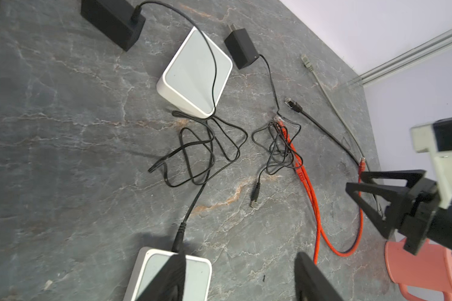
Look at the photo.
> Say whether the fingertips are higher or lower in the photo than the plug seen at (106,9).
In the photo, the fingertips appear lower than the plug seen at (106,9).
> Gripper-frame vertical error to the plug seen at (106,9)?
11 centimetres up relative to the gripper axis.
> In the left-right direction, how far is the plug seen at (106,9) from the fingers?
From here, 12 centimetres left.
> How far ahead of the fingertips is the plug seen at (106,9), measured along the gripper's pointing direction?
16 centimetres more.
